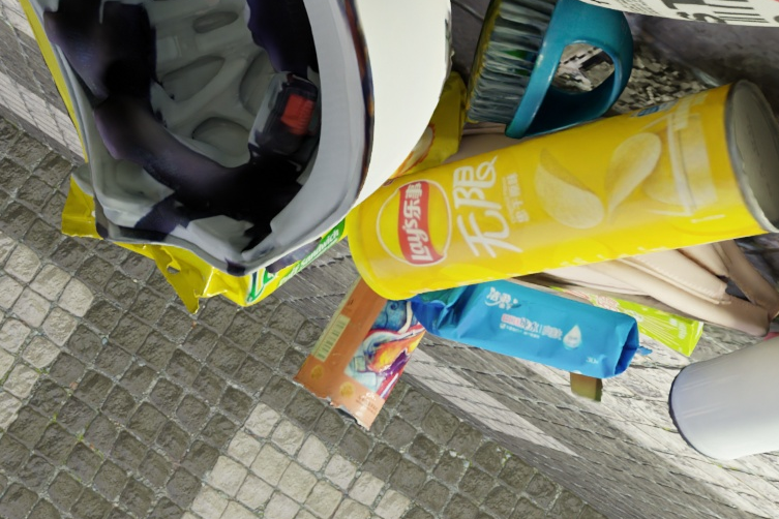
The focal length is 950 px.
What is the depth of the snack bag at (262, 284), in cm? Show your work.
Edge pixels: (60, 230), (466, 117)
Physical span ≈ 27.1 cm
Apparent span = √((466 - 60)² + (230 - 117)²) = 421 px
Depth = focal length · physical span / apparent span = 950 · 27.1 / 421 = 61.2 cm
